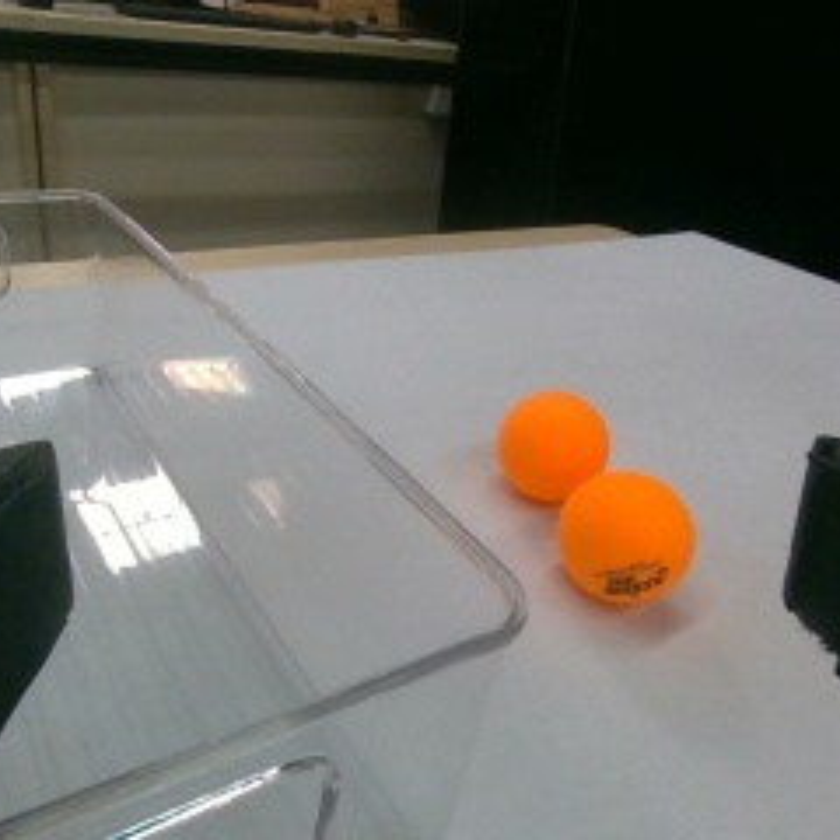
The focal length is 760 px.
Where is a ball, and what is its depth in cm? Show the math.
Location: (554, 442)
Opposite edges: (504, 478), (594, 411)
Apparent size = √((594 − 504)² + (478 − 411)²) = 112 px
Real size ≈ 3.9 cm
Distance = focal length × real size ÷ apparent size = 760 × 3.9 ÷ 112 = 26.5 cm
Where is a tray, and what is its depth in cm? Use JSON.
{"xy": [432, 540], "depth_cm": 13.3}
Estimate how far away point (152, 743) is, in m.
0.18
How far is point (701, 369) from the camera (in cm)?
41.3
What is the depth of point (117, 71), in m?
1.40
